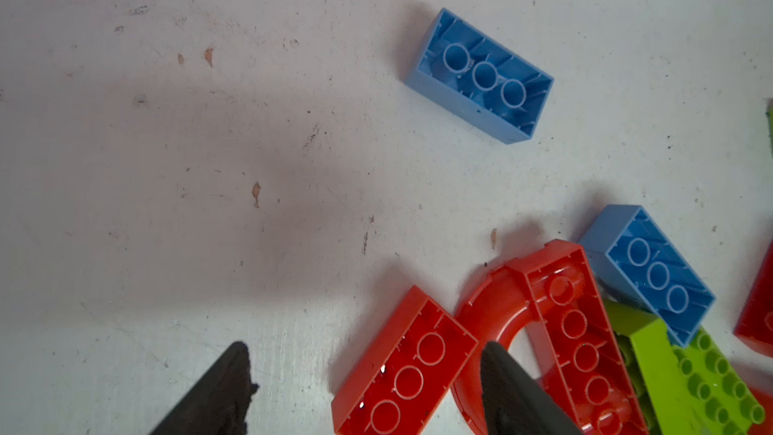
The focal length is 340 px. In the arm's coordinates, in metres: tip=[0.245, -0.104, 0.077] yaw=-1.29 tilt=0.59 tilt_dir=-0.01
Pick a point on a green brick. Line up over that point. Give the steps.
Green brick: pixel (640, 329)
Where the gripper would land: (333, 301)
Error right in the image ≈ 0.138 m
Error up in the image ≈ -0.012 m
Image right, in the arm's axes = (cos(yaw), sin(yaw)) = (cos(-1.29), sin(-1.29)) = (0.277, -0.961)
Image up, in the arm's axes = (-sin(yaw), cos(yaw)) = (0.961, 0.277)
Move = error right · image right + error up · image up = 0.138 · (0.277, -0.961) + (-0.012) · (0.961, 0.277) = (0.027, -0.136) m
New position = tip + move = (0.245, -0.104) + (0.027, -0.136) = (0.272, -0.240) m
Length of the move = √(0.027² + (-0.136)²) = 0.139 m
Lined up before the move (within 0.02 m)? 0.139 ≥ 0.02, so no
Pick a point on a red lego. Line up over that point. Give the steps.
Red lego: pixel (390, 396)
Where the gripper would land: (333, 301)
Error right in the image ≈ 0.022 m
Error up in the image ≈ -0.035 m
Image right, in the arm's axes = (cos(yaw), sin(yaw)) = (cos(-1.29), sin(-1.29)) = (0.277, -0.961)
Image up, in the arm's axes = (-sin(yaw), cos(yaw)) = (0.961, 0.277)
Move = error right · image right + error up · image up = 0.022 · (0.277, -0.961) + (-0.035) · (0.961, 0.277) = (-0.028, -0.031) m
New position = tip + move = (0.245, -0.104) + (-0.028, -0.031) = (0.217, -0.135) m
Length of the move = √((-0.028)² + (-0.031)²) = 0.042 m
Lined up before the move (within 0.02 m)? 0.042 ≥ 0.02, so no
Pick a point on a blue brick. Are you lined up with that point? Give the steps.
Blue brick: pixel (467, 72)
Where the gripper would land: (333, 301)
Error right in the image ≈ 0.060 m
Error up in the image ≈ 0.101 m
Image right, in the arm's axes = (cos(yaw), sin(yaw)) = (cos(-1.29), sin(-1.29)) = (0.277, -0.961)
Image up, in the arm's axes = (-sin(yaw), cos(yaw)) = (0.961, 0.277)
Move = error right · image right + error up · image up = 0.060 · (0.277, -0.961) + 0.101 · (0.961, 0.277) = (0.114, -0.030) m
New position = tip + move = (0.245, -0.104) + (0.114, -0.030) = (0.359, -0.134) m
Length of the move = √(0.114² + (-0.030)²) = 0.118 m
Lined up (within 0.02 m)? 0.118 ≥ 0.02, so no
